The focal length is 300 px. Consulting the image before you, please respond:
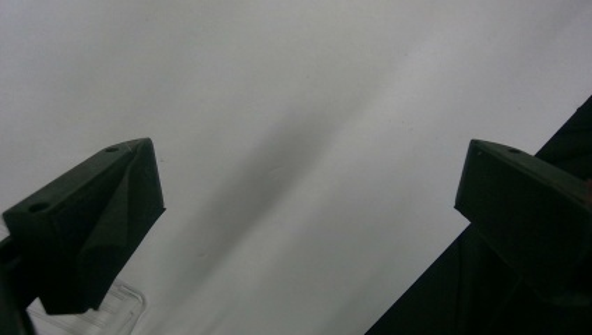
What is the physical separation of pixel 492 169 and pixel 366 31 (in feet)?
0.327

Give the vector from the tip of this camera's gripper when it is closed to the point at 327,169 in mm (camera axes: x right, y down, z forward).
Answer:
(12, 6, 56)

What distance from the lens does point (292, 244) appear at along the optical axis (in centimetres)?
17.1

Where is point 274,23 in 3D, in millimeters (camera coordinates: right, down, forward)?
(-10, -69, 143)

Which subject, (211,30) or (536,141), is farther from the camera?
(536,141)

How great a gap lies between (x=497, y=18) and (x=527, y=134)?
6.7cm

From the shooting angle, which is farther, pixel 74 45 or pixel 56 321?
pixel 56 321

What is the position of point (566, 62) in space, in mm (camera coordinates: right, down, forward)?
(150, -59, 168)

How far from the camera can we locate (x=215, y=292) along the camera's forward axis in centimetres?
17.1

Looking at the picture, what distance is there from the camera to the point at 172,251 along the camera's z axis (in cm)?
16.2

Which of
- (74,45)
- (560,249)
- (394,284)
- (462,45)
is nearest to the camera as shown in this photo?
(560,249)

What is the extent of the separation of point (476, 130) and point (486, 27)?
54mm

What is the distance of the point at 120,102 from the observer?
14.2 centimetres

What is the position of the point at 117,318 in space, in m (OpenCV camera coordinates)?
(-0.098, 0.084, 0.166)

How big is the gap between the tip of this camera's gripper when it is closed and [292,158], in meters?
0.052

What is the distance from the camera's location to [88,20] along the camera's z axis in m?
0.132

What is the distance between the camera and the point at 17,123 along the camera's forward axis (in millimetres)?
138

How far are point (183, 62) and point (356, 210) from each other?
118 millimetres

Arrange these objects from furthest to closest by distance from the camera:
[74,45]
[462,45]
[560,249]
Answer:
[462,45] > [74,45] > [560,249]

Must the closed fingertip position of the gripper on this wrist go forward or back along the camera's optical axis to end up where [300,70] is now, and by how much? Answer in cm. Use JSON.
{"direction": "forward", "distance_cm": 4.2}

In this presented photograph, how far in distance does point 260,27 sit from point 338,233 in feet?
0.381

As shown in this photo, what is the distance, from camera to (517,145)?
0.575ft

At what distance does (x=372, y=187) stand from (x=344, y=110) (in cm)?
4.6

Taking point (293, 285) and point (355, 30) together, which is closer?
point (355, 30)

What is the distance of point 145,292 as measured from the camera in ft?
0.542

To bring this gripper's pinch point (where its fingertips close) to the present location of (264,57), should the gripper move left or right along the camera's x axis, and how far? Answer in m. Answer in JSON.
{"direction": "left", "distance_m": 0.020}

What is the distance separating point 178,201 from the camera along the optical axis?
156 millimetres
